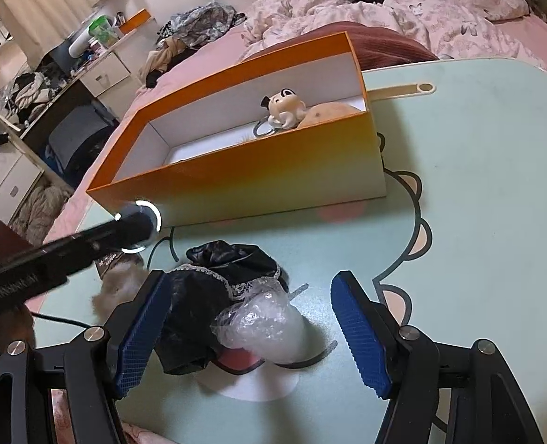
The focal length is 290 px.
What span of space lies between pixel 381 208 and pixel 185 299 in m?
0.127

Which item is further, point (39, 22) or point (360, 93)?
point (39, 22)

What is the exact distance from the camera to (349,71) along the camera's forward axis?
8.74 inches

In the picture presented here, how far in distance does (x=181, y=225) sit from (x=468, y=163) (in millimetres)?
229

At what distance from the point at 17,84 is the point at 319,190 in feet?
7.607

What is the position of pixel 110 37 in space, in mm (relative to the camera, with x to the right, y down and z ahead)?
(-819, -940, 1080)

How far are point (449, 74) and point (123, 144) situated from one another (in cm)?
33.5

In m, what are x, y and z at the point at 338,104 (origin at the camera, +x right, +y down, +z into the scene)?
(0.050, -0.086, 0.198)

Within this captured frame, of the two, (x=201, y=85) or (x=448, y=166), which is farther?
(x=201, y=85)

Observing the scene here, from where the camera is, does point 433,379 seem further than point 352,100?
No

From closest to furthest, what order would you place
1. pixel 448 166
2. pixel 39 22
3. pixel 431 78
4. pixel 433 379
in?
pixel 433 379, pixel 448 166, pixel 431 78, pixel 39 22

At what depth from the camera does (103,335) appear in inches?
2.76

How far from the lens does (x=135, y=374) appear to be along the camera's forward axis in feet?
0.237

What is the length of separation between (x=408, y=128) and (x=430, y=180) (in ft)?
0.183

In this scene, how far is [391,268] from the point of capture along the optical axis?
150 millimetres

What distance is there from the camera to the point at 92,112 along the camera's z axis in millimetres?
1502

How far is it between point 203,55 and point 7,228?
55.68 inches

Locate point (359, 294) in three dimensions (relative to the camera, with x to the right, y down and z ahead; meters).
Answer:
(0.031, 0.026, 0.099)

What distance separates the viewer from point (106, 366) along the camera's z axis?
6.3cm

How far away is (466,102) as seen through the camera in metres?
0.187

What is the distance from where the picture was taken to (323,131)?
139 mm

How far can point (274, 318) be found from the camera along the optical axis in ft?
0.413

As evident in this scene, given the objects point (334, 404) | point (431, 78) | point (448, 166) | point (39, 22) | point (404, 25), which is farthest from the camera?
point (39, 22)
